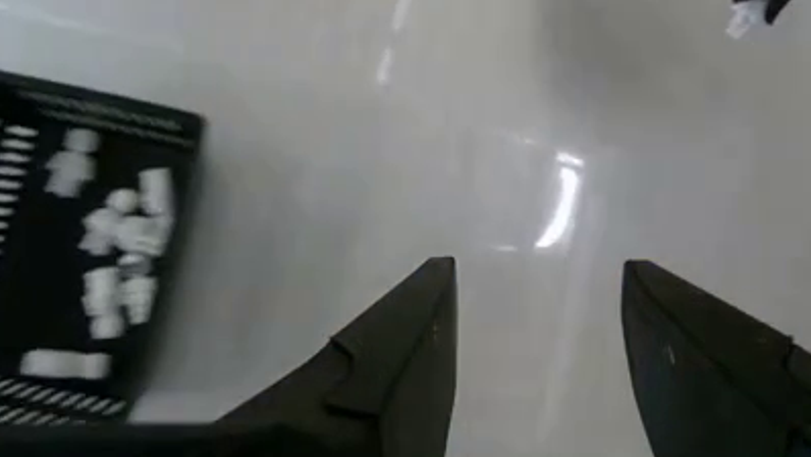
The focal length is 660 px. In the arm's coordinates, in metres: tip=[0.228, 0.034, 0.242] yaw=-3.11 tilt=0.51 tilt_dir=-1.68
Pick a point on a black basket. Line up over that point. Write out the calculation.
Black basket: at (31, 292)
Going straight down, the gripper lands at: (467, 283)
Error right in the image ≈ -0.220 m
Error up in the image ≈ -0.005 m
Image right, in the arm's axes = (cos(yaw), sin(yaw)) = (cos(-3.11), sin(-3.11)) = (-1.000, -0.032)
Image up, in the arm's axes = (-sin(yaw), cos(yaw)) = (0.032, -1.000)
Move = error right · image right + error up · image up = -0.220 · (-1.000, -0.032) + (-0.005) · (0.032, -1.000) = (0.220, 0.012) m
Target = tip + move = (0.228, 0.034) + (0.220, 0.012) = (0.448, 0.046) m
Length of the move = √(0.220² + 0.012²) = 0.220 m
Lined up already (within 0.02 m)? 0.220 ≥ 0.02, so no
